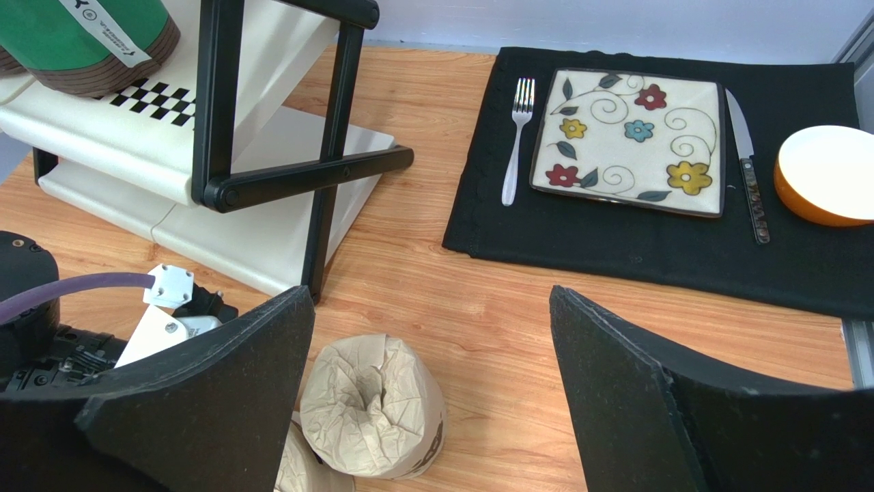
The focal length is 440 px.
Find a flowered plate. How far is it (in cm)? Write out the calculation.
Position in the image: (632, 125)
Opposite edges: (540, 127), (724, 151)
Size in pixels = √((724 − 540)² + (151 − 127)²) = 186 px
True size ≈ 21.3 cm
Depth = focal length × true size / size in pixels = 440 × 21.3 / 186 = 50.4 cm
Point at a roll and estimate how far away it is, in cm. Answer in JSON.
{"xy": [371, 400], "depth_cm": 34.0}
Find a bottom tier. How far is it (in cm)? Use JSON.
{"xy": [247, 243], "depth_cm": 52.6}
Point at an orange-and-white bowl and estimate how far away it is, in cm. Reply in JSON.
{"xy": [823, 169], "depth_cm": 45.5}
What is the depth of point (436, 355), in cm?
45.8
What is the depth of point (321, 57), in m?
0.71
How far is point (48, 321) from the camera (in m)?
0.23
